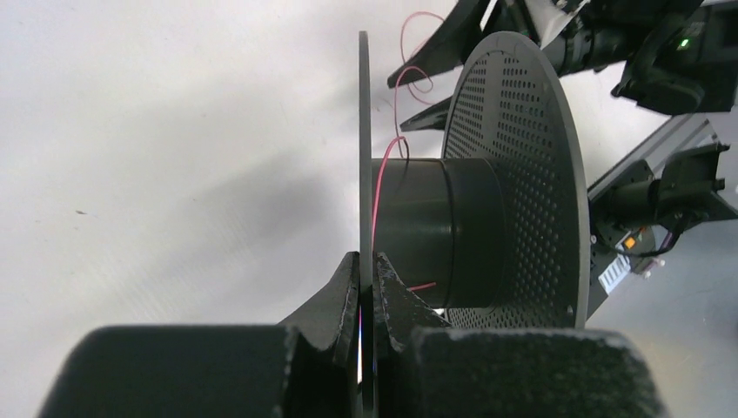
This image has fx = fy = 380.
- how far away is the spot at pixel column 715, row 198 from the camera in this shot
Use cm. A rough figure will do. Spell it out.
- forty centimetres
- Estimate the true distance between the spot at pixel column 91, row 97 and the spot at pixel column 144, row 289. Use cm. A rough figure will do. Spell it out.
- eighteen centimetres
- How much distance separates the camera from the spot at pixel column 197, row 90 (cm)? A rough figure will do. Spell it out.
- thirty-six centimetres
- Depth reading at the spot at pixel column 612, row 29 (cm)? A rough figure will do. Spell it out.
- thirty centimetres
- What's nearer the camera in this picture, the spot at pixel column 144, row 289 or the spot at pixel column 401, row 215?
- the spot at pixel column 401, row 215
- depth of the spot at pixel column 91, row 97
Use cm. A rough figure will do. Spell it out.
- thirty-three centimetres
